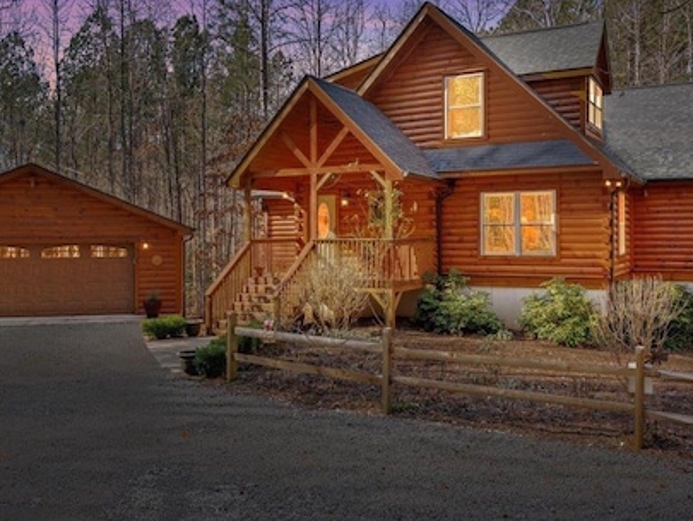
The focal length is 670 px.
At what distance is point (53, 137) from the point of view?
121 feet

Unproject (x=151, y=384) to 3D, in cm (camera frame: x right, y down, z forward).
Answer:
(-309, 196, 1066)

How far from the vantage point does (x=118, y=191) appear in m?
35.2

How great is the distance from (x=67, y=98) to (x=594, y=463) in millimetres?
34650

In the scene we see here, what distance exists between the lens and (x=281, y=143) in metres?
16.9

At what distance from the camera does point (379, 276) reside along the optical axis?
1492 centimetres

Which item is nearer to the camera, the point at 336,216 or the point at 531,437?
the point at 531,437

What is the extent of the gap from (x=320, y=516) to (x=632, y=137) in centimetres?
1646

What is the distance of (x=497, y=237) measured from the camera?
1678cm

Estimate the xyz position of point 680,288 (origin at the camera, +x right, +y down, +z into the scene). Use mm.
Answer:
(7940, 661, 15908)

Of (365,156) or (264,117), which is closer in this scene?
(365,156)

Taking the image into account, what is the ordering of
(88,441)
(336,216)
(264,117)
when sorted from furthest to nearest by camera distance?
1. (264,117)
2. (336,216)
3. (88,441)

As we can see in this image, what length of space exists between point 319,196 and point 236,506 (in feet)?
44.7

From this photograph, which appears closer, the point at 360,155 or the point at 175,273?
the point at 360,155

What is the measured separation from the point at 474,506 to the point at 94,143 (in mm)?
34931

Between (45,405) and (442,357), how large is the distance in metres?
5.54

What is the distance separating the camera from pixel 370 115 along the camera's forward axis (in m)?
16.6

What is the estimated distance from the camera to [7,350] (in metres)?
14.0

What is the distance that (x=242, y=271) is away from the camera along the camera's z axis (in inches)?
650

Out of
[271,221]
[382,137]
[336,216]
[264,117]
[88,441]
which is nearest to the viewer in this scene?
[88,441]

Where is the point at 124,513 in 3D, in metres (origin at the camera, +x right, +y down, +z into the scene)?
(-1.79, 2.02, 5.45)

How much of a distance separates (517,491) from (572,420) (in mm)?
2559

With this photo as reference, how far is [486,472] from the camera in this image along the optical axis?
253 inches
